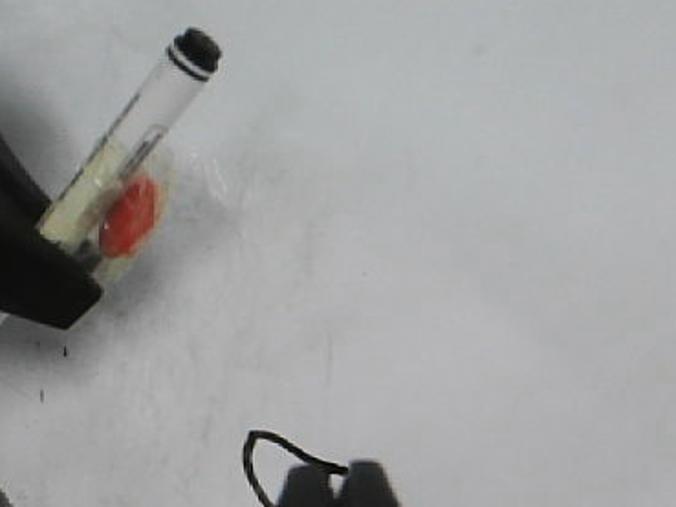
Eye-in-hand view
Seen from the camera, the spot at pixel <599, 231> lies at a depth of 0.297 metres.
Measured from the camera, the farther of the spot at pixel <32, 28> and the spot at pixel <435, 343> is the spot at pixel <32, 28>.
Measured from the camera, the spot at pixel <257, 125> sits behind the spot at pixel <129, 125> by 0.085 metres.
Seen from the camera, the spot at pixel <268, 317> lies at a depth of 0.327 metres.
